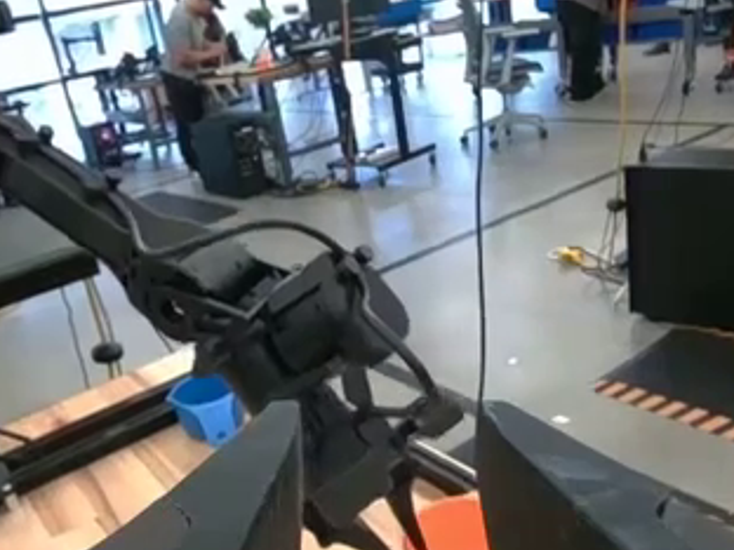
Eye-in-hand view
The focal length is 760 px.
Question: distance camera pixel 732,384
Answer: About 2.264 meters.

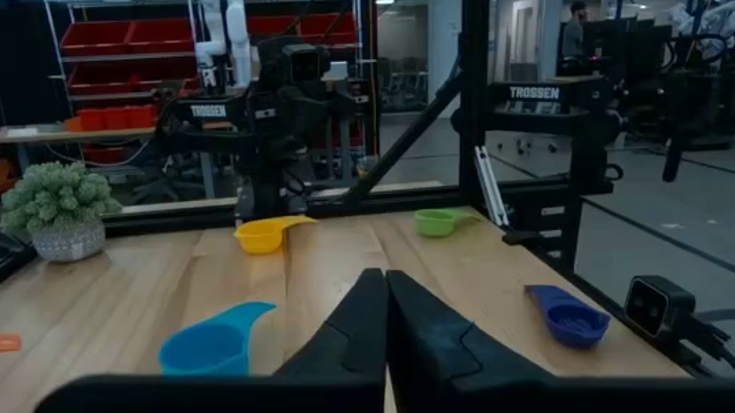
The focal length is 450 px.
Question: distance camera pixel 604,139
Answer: About 0.829 meters.

